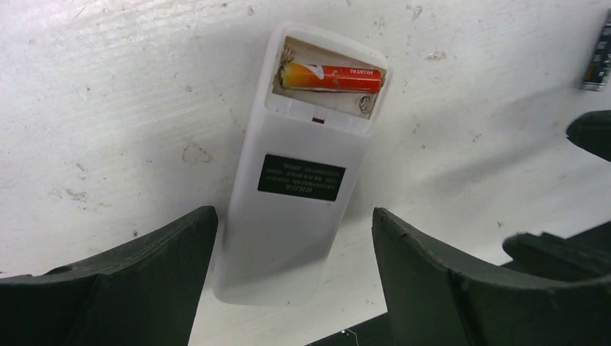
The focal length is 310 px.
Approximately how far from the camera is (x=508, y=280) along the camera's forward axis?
0.206ft

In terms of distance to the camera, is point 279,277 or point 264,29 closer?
point 264,29

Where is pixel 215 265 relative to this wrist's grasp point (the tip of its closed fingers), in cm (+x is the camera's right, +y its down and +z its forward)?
(-4.2, 3.0, 1.4)

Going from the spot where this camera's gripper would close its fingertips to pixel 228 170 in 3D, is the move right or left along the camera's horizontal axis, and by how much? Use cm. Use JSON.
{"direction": "left", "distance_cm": 3.0}

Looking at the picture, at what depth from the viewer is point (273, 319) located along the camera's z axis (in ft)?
0.622

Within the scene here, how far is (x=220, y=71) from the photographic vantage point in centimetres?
12.9

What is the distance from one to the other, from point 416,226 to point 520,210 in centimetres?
7.9

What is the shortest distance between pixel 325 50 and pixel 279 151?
4.4 centimetres

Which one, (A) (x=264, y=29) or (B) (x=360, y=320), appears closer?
(A) (x=264, y=29)

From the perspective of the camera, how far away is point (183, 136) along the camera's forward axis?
0.135 metres

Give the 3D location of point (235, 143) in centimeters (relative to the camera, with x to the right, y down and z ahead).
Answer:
(-3.1, -1.5, 14.2)

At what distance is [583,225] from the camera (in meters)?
0.229

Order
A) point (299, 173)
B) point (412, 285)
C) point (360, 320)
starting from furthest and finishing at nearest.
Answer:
point (360, 320) > point (299, 173) > point (412, 285)

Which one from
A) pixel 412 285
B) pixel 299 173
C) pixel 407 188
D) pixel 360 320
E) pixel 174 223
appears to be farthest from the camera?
pixel 360 320

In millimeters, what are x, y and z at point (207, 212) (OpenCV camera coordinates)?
(-43, 16, 137)

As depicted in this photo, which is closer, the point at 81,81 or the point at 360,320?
the point at 81,81

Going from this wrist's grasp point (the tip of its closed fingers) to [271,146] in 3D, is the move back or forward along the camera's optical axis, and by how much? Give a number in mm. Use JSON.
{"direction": "back", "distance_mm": 19}

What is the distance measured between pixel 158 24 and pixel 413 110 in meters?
0.120

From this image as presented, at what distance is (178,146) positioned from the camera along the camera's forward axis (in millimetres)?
136

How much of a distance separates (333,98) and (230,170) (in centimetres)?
5.7

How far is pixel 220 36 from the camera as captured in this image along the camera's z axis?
0.124m

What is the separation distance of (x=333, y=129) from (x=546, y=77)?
0.131 m

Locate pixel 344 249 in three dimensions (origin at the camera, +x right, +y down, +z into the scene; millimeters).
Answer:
(24, 42, 181)

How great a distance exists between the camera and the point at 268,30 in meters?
0.127

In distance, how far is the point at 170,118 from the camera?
0.430 feet

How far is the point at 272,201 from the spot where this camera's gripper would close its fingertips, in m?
0.015

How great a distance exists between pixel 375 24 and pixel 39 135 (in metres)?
0.146
